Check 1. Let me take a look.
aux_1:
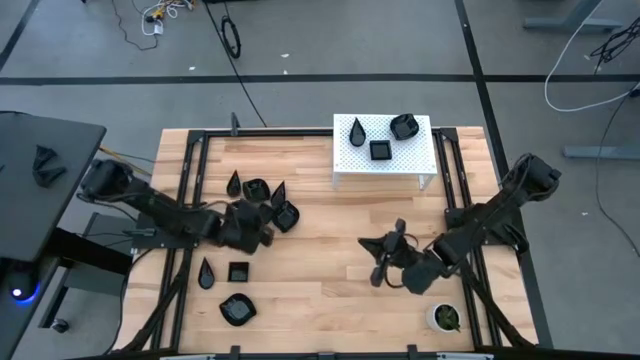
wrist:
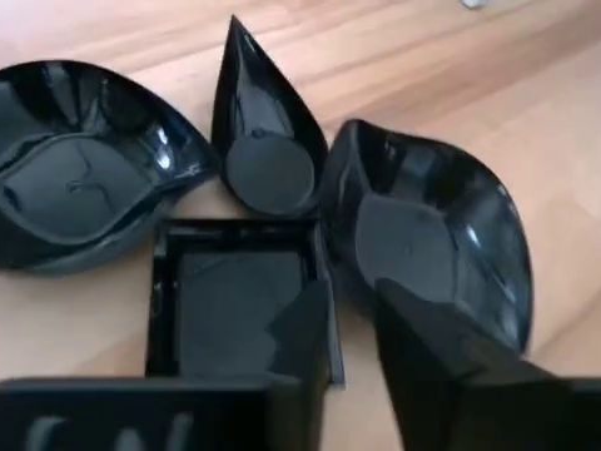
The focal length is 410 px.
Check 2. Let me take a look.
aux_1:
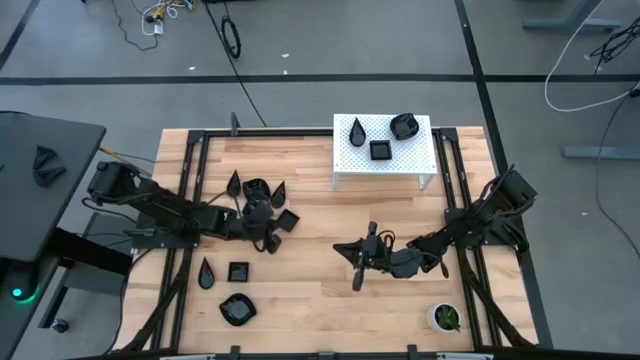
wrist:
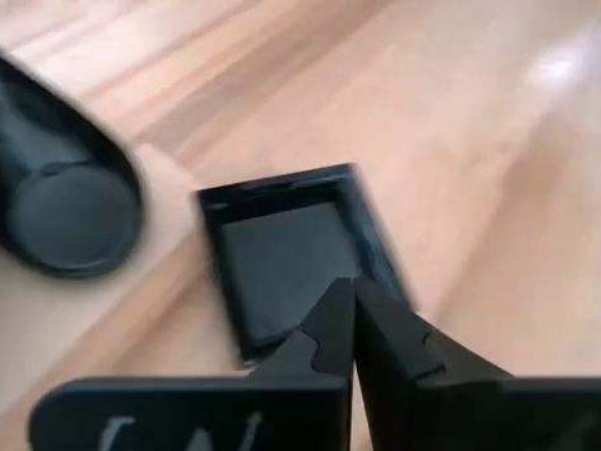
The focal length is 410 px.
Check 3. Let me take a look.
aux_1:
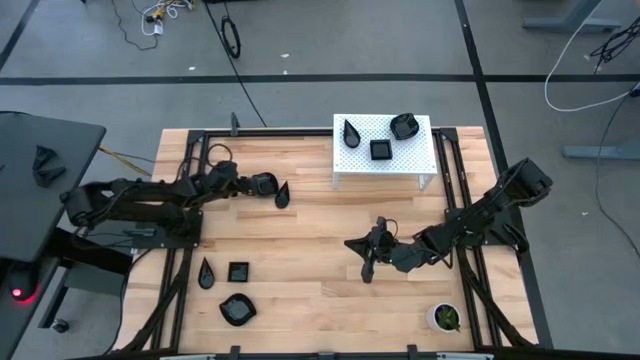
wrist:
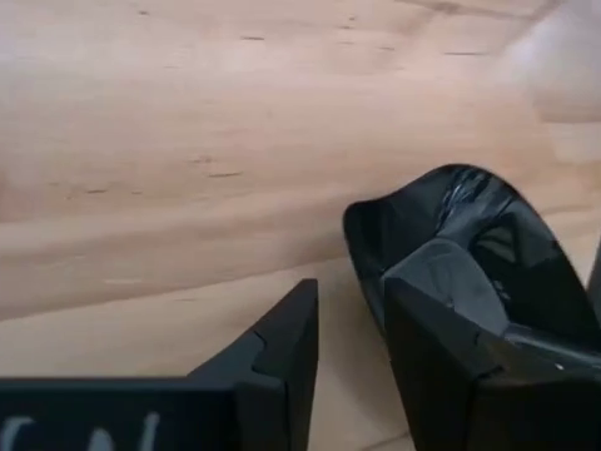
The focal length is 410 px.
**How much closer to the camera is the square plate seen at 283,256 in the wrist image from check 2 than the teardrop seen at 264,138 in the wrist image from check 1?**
3.5 cm

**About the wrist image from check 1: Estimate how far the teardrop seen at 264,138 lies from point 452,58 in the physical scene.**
13.6 cm

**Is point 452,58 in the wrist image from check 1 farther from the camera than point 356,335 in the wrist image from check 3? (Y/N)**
Y

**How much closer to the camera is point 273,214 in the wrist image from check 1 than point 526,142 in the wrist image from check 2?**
3.8 cm

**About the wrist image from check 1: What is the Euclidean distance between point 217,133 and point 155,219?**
4.8 cm

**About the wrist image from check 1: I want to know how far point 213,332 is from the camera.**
14.3 cm

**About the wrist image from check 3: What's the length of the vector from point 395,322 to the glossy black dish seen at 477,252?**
6.4 cm

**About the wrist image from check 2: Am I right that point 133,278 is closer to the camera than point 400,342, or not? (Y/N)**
N

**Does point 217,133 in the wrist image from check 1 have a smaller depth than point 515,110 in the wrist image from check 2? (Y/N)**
Y

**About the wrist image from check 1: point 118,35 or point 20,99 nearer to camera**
point 20,99

